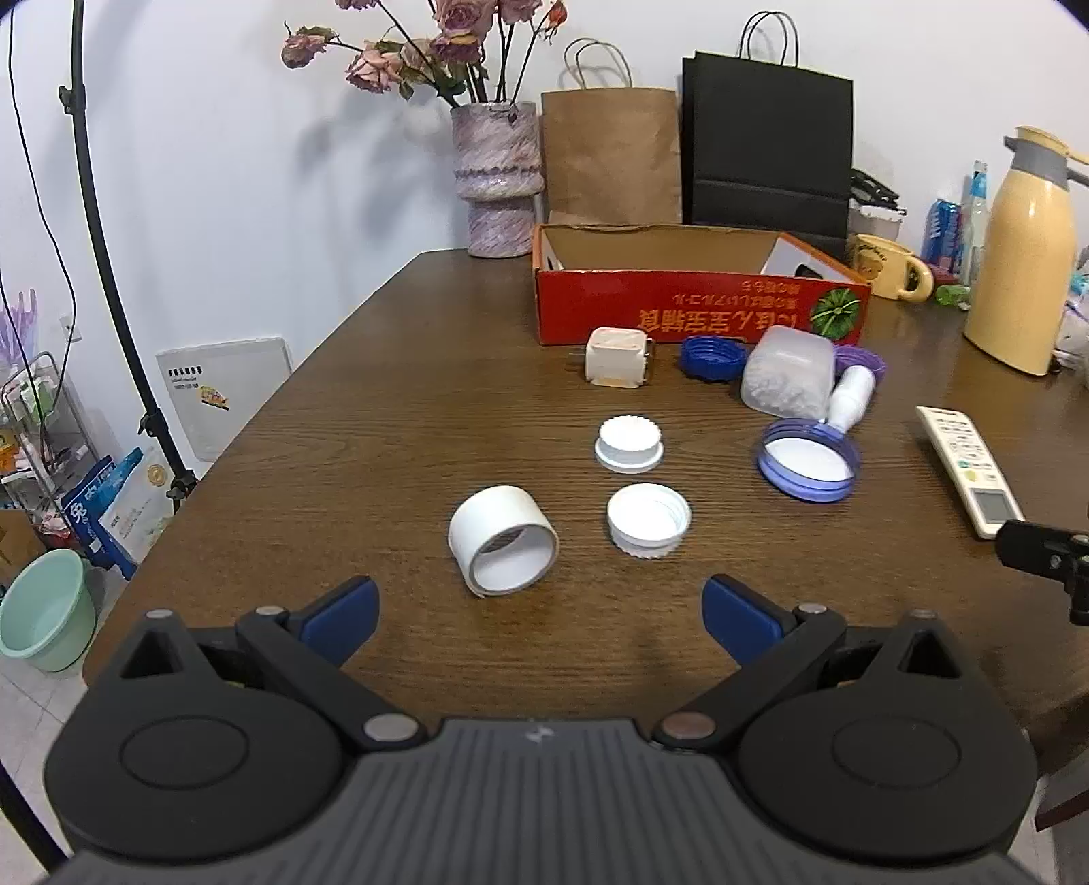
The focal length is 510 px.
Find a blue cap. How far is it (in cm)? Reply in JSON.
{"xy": [712, 356], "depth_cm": 38.9}
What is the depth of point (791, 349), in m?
0.336
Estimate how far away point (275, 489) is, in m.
0.300
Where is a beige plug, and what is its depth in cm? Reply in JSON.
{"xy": [616, 358], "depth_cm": 37.0}
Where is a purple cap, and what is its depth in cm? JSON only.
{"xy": [862, 359], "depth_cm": 37.8}
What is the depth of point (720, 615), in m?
0.125
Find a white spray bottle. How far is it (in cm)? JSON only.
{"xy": [851, 399], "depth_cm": 31.6}
